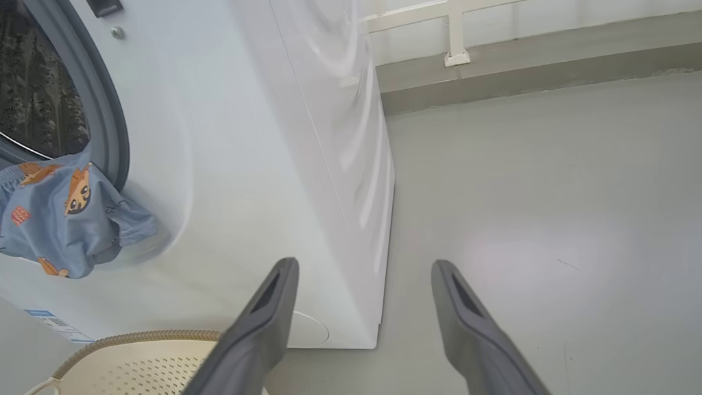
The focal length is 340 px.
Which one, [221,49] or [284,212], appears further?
[284,212]

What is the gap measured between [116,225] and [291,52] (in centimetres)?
22.2

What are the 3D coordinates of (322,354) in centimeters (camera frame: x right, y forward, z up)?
(-3.9, 45.4, -21.8)

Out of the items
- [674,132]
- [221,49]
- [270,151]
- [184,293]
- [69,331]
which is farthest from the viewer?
[674,132]

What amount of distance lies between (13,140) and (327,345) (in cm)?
46.6

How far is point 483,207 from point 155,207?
1.612 feet

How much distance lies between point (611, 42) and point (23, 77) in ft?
3.73

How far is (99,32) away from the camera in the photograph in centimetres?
21.7

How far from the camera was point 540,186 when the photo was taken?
57.9cm

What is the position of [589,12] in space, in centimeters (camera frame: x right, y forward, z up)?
(60.1, 83.1, 46.6)

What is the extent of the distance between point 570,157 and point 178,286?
0.67 metres

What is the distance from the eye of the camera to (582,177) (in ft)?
1.87

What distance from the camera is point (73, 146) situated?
494 millimetres

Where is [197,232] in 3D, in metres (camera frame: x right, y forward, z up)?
(-0.141, 0.306, -0.032)

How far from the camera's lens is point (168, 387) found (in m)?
0.44

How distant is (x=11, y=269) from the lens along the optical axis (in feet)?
1.33

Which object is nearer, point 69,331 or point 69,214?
point 69,214

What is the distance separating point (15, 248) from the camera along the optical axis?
29.4 cm

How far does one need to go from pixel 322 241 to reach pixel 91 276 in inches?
12.01

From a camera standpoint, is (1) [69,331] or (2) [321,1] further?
(1) [69,331]

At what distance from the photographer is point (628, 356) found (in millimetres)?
352

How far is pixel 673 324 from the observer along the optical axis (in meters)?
0.36

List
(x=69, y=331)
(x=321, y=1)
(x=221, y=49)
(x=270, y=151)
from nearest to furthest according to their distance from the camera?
(x=221, y=49) < (x=270, y=151) < (x=321, y=1) < (x=69, y=331)
